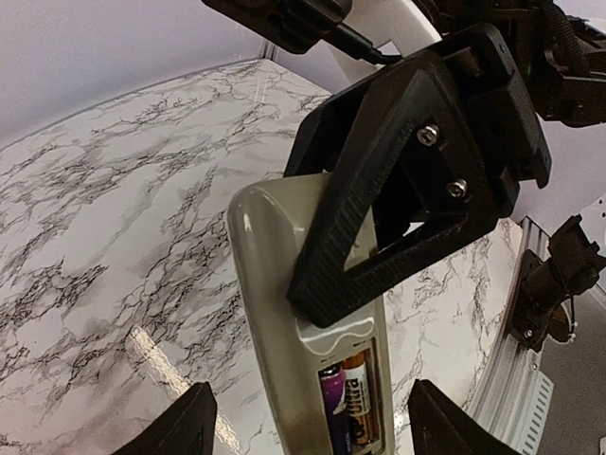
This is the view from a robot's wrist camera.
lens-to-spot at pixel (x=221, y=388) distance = 0.248 m
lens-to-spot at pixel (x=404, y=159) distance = 0.100 m
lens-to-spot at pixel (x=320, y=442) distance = 0.096 m
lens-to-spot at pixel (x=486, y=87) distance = 0.087 m
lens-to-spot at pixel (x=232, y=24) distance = 0.602 m
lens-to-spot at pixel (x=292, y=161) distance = 0.122 m
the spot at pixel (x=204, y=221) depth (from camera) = 0.355 m
